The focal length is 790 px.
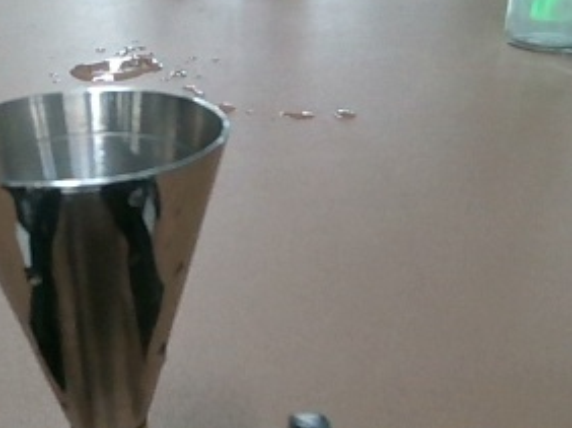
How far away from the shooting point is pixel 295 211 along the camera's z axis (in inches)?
14.81

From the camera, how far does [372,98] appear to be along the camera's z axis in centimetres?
54.2

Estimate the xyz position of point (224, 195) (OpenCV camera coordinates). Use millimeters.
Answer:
(-31, -9, 391)

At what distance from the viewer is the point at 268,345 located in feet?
0.908

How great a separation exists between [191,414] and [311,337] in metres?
0.059

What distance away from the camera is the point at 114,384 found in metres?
0.123

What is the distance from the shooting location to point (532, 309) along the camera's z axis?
0.307 meters

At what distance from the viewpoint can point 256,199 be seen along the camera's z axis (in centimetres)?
38.7

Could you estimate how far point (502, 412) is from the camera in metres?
0.252

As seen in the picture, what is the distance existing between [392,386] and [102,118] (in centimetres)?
15.4

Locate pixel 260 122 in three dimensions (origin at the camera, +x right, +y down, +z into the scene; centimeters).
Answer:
(-1.7, -5.7, 49.2)

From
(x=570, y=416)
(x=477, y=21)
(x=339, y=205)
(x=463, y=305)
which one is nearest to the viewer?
(x=570, y=416)

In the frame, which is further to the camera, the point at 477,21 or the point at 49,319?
the point at 477,21

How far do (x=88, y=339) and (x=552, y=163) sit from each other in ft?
1.221

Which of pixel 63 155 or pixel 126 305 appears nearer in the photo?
pixel 126 305

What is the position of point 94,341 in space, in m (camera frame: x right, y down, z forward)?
(-0.029, 0.019, 0.117)

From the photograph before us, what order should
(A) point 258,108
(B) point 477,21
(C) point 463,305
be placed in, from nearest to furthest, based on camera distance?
(C) point 463,305
(A) point 258,108
(B) point 477,21

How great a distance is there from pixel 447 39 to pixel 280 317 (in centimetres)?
47.3

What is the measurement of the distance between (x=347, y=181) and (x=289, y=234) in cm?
7.0

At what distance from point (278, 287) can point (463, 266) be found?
0.078 meters

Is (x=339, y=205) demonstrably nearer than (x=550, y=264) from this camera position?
No

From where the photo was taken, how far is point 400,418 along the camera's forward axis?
0.247 metres

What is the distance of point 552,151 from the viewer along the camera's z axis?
0.460 meters
